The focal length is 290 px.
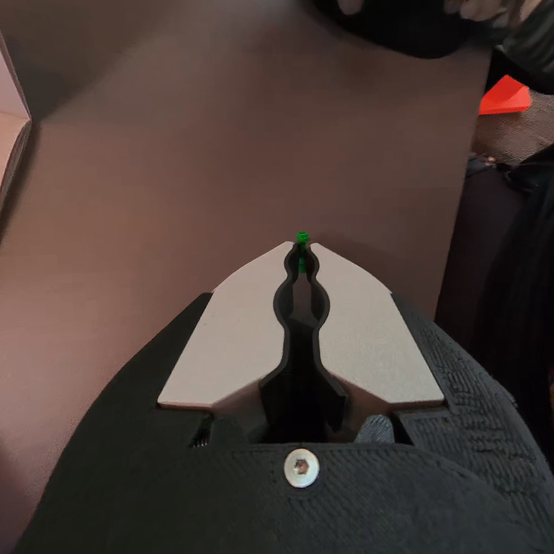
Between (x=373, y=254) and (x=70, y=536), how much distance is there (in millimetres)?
159

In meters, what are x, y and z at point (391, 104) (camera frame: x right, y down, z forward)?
(0.074, -0.110, 0.175)

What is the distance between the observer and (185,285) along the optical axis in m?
0.155

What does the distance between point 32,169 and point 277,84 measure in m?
0.133

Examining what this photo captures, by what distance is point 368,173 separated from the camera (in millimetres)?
171

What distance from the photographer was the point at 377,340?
7.6 centimetres

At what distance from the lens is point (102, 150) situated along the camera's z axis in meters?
0.154

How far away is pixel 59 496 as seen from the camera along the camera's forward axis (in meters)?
0.055

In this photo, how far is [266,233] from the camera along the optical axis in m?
0.162

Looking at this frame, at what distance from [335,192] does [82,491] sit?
15.8 centimetres

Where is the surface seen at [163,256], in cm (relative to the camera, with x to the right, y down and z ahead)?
(-5.7, -1.1, 15.5)

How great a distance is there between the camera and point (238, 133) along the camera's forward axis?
6.39 inches

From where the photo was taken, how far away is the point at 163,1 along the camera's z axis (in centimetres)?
16.1

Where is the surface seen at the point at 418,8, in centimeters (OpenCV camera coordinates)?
(8.7, -16.4, 16.4)

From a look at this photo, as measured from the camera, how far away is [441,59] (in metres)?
0.181

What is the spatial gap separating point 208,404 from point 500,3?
0.266 metres

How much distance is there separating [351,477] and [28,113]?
0.195 meters

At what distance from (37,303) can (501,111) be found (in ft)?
4.519
